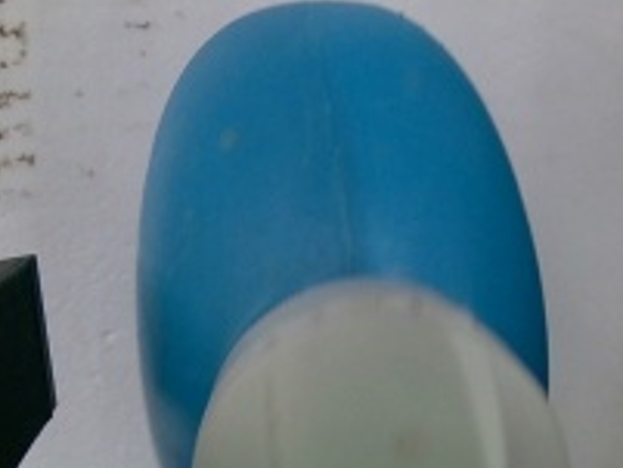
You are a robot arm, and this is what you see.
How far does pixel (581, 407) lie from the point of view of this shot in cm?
approximately 25.6 cm
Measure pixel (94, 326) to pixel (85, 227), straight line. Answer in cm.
approximately 3.6 cm
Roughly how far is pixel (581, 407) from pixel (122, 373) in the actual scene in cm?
approximately 17.4 cm
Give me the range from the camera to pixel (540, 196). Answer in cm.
approximately 24.7 cm
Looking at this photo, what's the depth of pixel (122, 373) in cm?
approximately 24.6 cm
